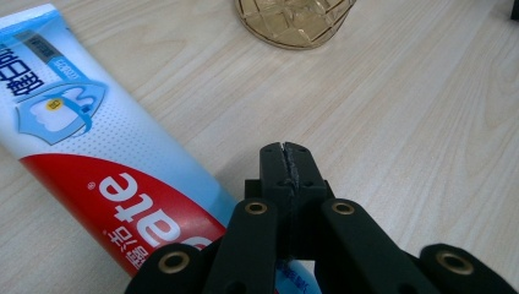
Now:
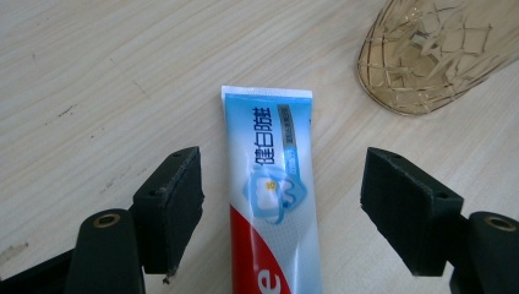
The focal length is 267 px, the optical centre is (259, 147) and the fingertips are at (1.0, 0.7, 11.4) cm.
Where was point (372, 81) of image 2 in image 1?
[245, 9]
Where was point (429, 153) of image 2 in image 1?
[310, 87]
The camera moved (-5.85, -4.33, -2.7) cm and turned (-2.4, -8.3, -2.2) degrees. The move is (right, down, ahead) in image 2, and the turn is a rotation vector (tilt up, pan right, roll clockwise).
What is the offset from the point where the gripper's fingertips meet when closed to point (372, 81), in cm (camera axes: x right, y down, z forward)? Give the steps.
Same point in image 1: (245, 9)
Lens distortion: small
Without the rotation = (245, 9) rotated by (2.4, 8.3, 2.2) degrees = (290, -6)
Disparity in y = -6 - 81 = -87 px
Pixels from centre = -6 - 147 = -153 px
Depth = (focal length · move down - pixels from centre · move ahead) / disparity = (267 · (-4.33) - (-153) · (-2.7)) / (-87) = (-1156.11 - 413.1) / (-87) = -1569.21 / (-87) = 18.0 cm
Right of the camera = (x - centre x) · depth / focal length = (372 - 259) · 18.0 / 267 = 7.6 cm
Down from the camera = (y - centre y) · depth / focal length = (81 - 147) · 18.0 / 267 = -4.4 cm
Offset = (right, down, depth) - fingertips = (7.6, -4.4, 18.0) - (1.0, 0.7, 11.4) = (6.6, -5.1, 6.6) cm
Is that point where the fingertips would close? no
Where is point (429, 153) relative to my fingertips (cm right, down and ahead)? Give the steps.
Same point in image 1: (310, 87)
Lens distortion: small
Without the rotation = (310, 87) rotated by (2.4, 8.3, 2.2) degrees = (355, 75)
Disparity in y = 75 - 153 = -78 px
Pixels from centre = 75 - 147 = -72 px
Depth = (focal length · move down - pixels from centre · move ahead) / disparity = (267 · (-4.33) - (-72) · (-2.7)) / (-78) = (-1156.11 - 194.4) / (-78) = -1350.51 / (-78) = 17.3 cm
Right of the camera = (x - centre x) · depth / focal length = (429 - 259) · 17.3 / 267 = 11.0 cm
Down from the camera = (y - centre y) · depth / focal length = (153 - 147) · 17.3 / 267 = 0.4 cm
Offset = (right, down, depth) - fingertips = (11.0, 0.4, 17.3) - (1.0, 0.7, 11.4) = (10.0, -0.3, 5.9) cm
Is that point where the fingertips would close? no
